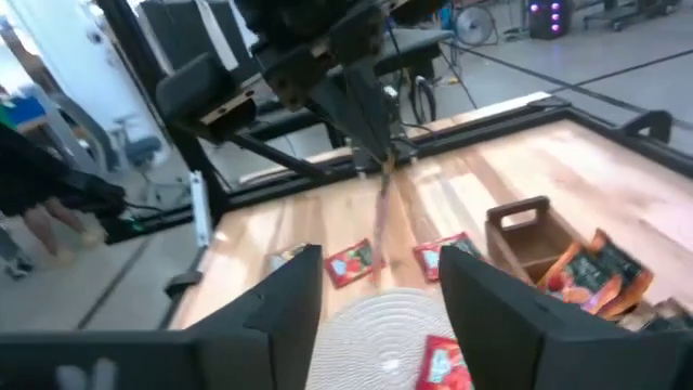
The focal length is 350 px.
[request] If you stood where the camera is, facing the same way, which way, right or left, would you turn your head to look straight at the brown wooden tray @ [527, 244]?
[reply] Right.
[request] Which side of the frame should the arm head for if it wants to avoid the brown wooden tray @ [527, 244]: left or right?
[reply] Left.
